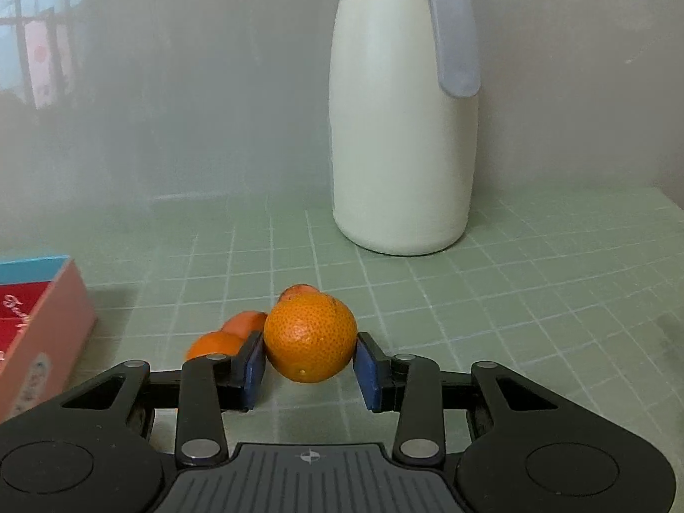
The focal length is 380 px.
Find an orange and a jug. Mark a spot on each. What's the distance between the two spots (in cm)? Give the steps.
Orange: pixel (309, 330), depth ≈ 13.0 cm
Jug: pixel (403, 53), depth ≈ 22.5 cm
Difference across the image ≈ 17.6 cm
Depth difference = 22.5 - 13.0 = 9.5 cm
Total distance = sqrt(difference across the image^2 + depth difference^2) = sqrt(17.6^2 + 9.5^2) = 20.0 cm
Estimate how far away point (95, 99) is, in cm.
33.8
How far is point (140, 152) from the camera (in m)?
0.373
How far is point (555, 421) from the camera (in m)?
0.061
